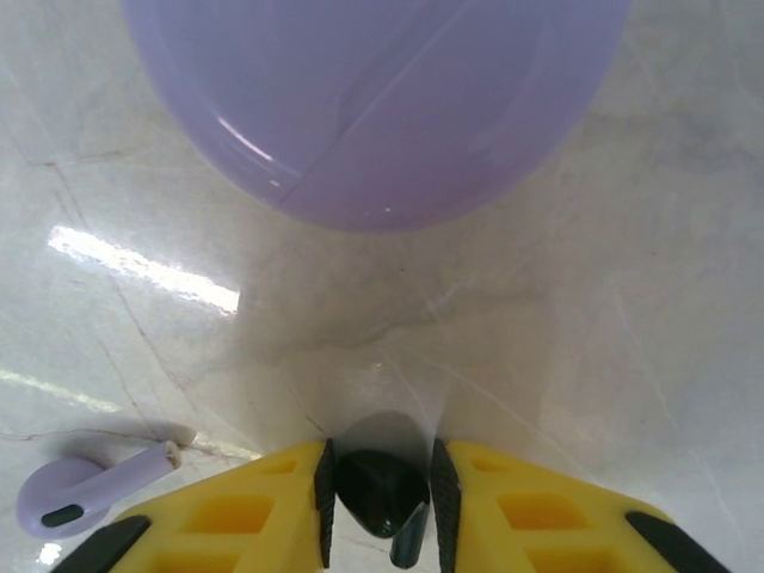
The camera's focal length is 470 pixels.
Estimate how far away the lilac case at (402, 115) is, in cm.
6.4
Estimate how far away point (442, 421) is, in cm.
8.7
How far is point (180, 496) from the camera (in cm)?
6.8
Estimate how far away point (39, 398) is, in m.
0.088
